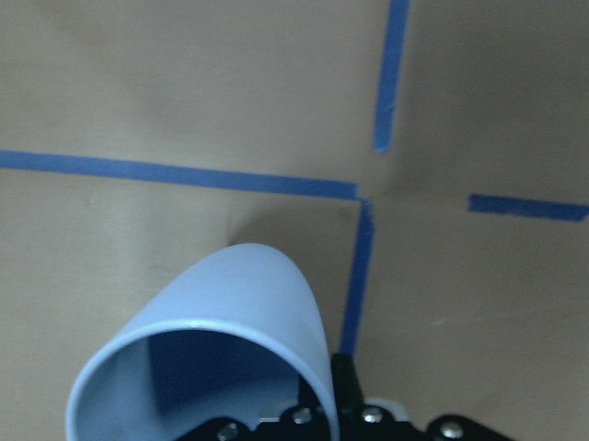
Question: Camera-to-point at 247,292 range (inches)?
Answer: 5.8

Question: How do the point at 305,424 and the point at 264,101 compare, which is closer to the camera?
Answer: point at 305,424

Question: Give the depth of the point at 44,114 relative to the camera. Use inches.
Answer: 9.1

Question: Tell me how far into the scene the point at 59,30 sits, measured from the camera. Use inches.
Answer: 8.7

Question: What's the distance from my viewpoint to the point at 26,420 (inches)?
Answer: 10.6

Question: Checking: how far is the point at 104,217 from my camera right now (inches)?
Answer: 9.6

